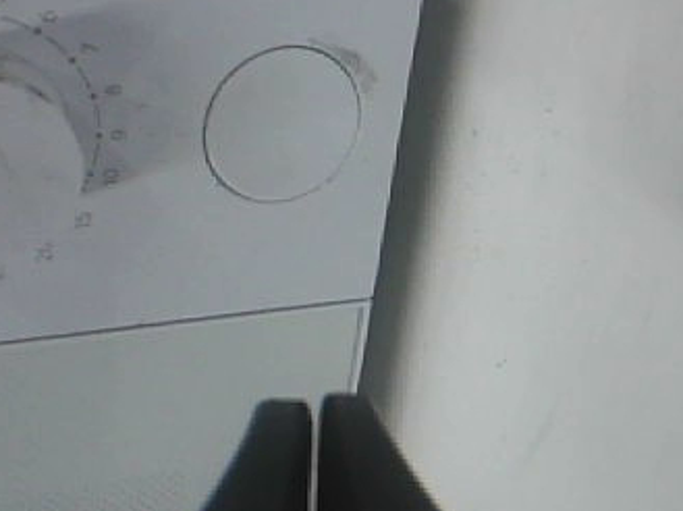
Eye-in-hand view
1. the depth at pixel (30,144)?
17.9 centimeters
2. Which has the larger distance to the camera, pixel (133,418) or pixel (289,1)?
Pixel (133,418)
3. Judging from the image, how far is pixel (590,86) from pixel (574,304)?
4.3 centimeters
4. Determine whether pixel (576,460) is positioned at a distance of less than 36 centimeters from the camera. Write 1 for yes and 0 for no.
1
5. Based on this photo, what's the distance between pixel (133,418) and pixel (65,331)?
3.1 centimeters
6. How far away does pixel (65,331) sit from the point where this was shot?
21.9 centimeters
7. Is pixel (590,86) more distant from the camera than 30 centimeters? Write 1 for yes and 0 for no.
0
